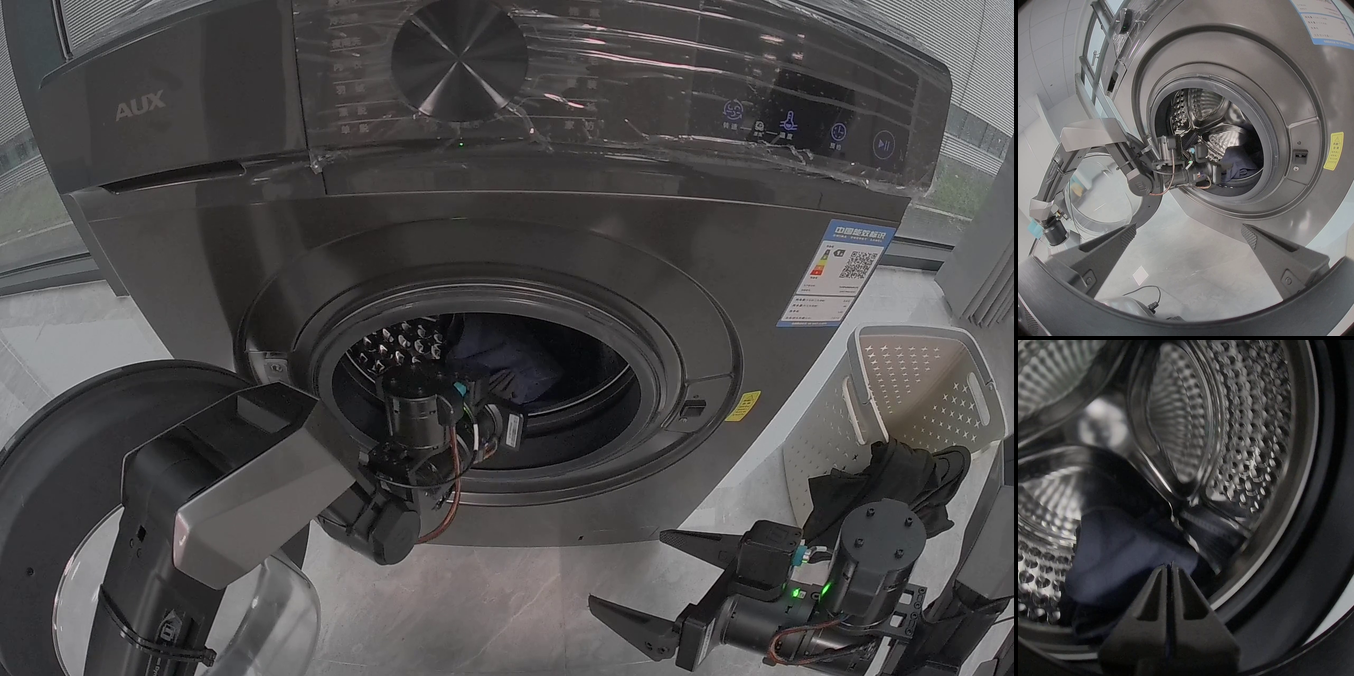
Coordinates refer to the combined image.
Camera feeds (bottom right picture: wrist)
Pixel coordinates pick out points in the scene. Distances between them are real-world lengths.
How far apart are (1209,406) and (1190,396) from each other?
52 millimetres

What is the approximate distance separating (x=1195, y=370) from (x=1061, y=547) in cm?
46.3

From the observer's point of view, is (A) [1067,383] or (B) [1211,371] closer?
(A) [1067,383]

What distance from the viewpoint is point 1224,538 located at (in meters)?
0.215

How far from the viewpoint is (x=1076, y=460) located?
17.4cm

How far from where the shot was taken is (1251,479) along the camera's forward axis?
0.820 ft

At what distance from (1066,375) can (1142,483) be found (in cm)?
22.5

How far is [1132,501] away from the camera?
262mm

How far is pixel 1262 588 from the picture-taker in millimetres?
110

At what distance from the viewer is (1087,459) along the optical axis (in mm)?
183

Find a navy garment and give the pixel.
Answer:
[1123, 560]

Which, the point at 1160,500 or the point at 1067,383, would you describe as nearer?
the point at 1067,383

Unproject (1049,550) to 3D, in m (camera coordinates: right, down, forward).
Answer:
(-0.248, 0.088, 0.186)

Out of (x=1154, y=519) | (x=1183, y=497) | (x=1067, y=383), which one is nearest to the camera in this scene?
(x=1067, y=383)

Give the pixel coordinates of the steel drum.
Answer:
(1177, 419)

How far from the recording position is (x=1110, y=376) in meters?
0.133

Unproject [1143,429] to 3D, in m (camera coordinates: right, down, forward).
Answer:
(-0.069, -0.132, 0.207)

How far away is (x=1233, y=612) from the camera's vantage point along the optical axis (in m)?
0.104

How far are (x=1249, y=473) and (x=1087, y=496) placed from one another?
30.1 centimetres
